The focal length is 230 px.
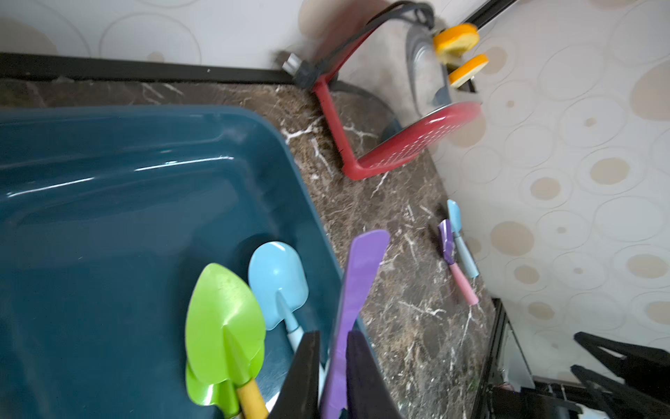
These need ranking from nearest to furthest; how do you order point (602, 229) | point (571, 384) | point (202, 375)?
1. point (202, 375)
2. point (602, 229)
3. point (571, 384)

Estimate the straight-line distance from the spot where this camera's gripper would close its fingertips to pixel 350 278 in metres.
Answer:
0.03

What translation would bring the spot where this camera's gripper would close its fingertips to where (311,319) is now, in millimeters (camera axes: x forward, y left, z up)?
(201, 27, -80)

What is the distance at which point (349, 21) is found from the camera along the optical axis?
0.40 m

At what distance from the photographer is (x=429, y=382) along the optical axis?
431 millimetres

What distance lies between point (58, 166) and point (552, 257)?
0.96 metres

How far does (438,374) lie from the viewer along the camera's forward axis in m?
0.45

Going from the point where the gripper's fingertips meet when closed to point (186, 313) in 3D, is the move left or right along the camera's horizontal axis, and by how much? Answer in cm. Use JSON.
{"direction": "left", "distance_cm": 13.8}

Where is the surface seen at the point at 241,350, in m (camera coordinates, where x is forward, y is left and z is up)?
(0.228, 0.089, -0.129)

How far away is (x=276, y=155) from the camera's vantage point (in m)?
0.27

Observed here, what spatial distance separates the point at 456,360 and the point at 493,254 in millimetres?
379

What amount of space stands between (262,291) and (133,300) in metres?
0.11

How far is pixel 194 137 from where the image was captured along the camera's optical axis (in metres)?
0.23

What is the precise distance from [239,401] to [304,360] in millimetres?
201

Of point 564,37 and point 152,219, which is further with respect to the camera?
point 564,37

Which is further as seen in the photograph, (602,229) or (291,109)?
(602,229)

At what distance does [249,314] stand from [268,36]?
1.167 feet

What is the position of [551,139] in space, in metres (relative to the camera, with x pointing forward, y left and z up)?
(0.576, -0.541, 0.162)

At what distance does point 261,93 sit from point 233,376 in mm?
335

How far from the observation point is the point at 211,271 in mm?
216

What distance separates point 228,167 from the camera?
11.01 inches

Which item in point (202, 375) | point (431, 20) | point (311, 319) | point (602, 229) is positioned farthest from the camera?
point (602, 229)

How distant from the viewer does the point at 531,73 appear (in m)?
0.56

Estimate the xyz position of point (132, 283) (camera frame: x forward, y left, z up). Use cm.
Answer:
(20.3, 17.3, -6.0)

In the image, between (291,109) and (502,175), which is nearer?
(291,109)

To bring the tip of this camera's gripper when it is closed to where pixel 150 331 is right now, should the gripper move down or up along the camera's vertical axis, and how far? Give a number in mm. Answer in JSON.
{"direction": "down", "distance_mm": 48}

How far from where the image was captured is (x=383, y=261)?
0.43 m
